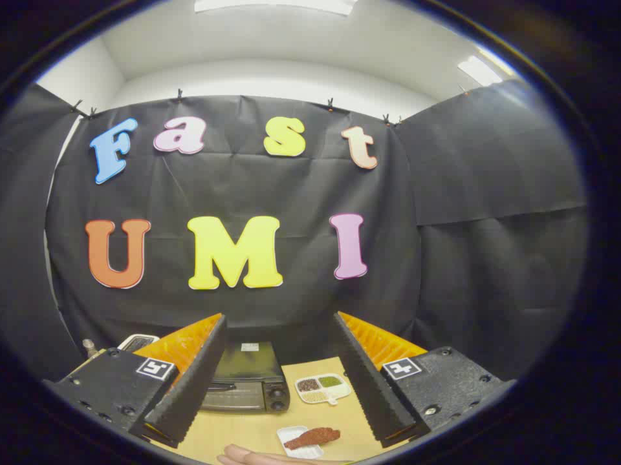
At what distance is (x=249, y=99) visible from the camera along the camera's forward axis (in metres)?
0.80

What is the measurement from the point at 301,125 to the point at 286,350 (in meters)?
1.14

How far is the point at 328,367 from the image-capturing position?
0.62m

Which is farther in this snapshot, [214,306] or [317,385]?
[214,306]

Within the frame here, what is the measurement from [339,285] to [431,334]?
0.59 metres

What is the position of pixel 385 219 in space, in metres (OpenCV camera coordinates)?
(0.349, -0.070, 0.925)

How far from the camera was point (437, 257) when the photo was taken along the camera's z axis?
0.84m

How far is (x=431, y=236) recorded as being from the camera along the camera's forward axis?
2.913 ft

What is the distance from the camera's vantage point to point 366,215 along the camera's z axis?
0.89 m

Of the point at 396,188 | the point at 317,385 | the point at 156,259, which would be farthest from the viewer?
the point at 396,188

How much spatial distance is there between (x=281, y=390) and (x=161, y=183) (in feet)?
2.79

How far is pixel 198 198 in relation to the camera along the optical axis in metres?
0.68

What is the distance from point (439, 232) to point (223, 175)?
0.98 metres

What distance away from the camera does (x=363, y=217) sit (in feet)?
2.92

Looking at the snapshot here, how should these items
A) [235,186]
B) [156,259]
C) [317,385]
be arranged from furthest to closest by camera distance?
[235,186] → [156,259] → [317,385]

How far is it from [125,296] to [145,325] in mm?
151

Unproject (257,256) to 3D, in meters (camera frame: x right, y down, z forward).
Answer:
(-0.191, 0.101, 0.730)

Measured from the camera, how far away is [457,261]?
2.407 feet

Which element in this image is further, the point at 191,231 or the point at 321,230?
the point at 321,230

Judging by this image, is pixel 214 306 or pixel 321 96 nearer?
pixel 214 306

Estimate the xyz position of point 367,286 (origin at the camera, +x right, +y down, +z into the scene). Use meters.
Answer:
(0.255, 0.266, 0.859)

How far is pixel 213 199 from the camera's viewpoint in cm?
70.6

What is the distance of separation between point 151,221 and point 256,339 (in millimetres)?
641
